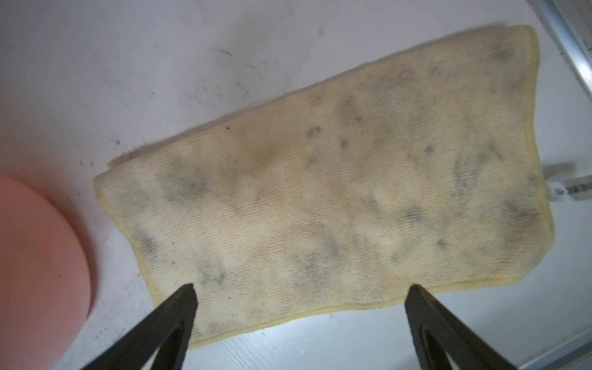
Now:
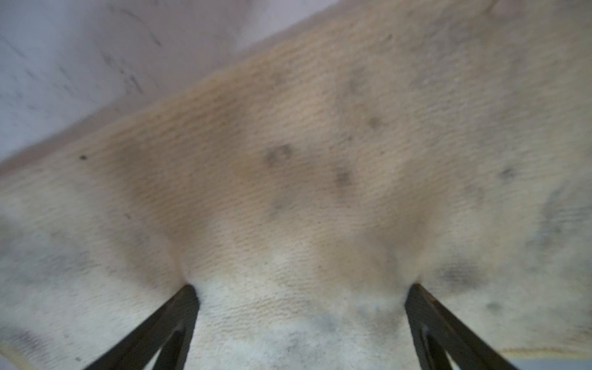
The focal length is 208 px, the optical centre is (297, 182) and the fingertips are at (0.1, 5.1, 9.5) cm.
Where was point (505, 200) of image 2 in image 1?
[431, 165]
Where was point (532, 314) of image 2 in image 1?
[469, 251]
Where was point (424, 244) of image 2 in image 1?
[389, 189]
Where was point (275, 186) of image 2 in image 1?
[310, 149]
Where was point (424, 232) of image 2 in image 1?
[388, 180]
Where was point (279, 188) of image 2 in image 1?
[312, 150]
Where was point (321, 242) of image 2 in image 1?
[332, 185]
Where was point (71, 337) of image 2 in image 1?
[175, 245]
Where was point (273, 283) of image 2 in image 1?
[303, 212]
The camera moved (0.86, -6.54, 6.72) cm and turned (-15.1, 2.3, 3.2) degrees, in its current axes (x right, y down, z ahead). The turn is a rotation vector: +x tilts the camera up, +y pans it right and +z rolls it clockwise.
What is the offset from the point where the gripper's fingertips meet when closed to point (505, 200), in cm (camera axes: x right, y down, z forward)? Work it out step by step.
Same point in image 1: (431, 165)
Lens distortion: small
With the camera's turn undone = (431, 165) rotated by (15.1, -2.3, -3.2) degrees = (425, 101)
Shift in y = 101 - 200 = -99 px
Pixels from centre = 101 - 182 = -81 px
Depth = (focal length * move down - pixels from centre * move ahead) / shift = (208 * (-6.54) - (-81) * 6.72) / (-99) = (-1360.32 - (-544.32)) / (-99) = -816 / (-99) = 8.2 cm
Right of the camera = (x - centre x) * depth / focal length = (505 - 297) * 8.2 / 208 = 8.2 cm
Down from the camera = (y - centre y) * depth / focal length = (200 - 182) * 8.2 / 208 = 0.7 cm
From the fingertips = (right, down, depth) - fingertips = (8.2, 0.7, 8.2) - (0.1, 5.1, 9.5) = (8.1, -4.4, -1.3) cm
Between the fingers? no
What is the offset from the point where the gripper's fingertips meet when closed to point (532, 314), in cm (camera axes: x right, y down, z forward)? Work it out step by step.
Same point in image 1: (469, 251)
Lens distortion: small
With the camera's turn undone = (469, 251) rotated by (15.1, -2.3, -3.2) degrees = (450, 184)
Shift in y = 184 - 314 = -130 px
Pixels from centre = 184 - 182 = 2 px
Depth = (focal length * move down - pixels from centre * move ahead) / shift = (208 * (-6.54) - 2 * 6.72) / (-130) = (-1360.32 - 13.44) / (-130) = -1373.76 / (-130) = 10.6 cm
Right of the camera ~ 12.0 cm
Down from the camera ~ 6.4 cm
From the fingertips = (right, down, depth) - fingertips = (12.0, 6.4, 10.6) - (0.1, 5.1, 9.5) = (11.9, 1.3, 1.1) cm
Between the fingers? no
